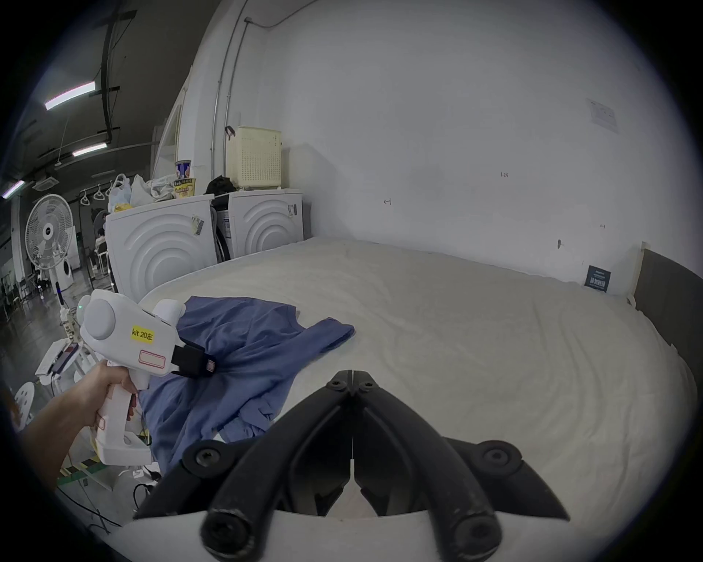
**In this picture, how far from the camera is point (480, 295) in meters?**
0.535 m.

**Camera distance of point (258, 169) in meters?**
1.238 m.

**For this image, is the camera closer to point (245, 328) or not, when compared with point (355, 167)?**
Yes.

**Where along the depth axis is point (402, 358), counting from the camera in meters?**
0.322 m.

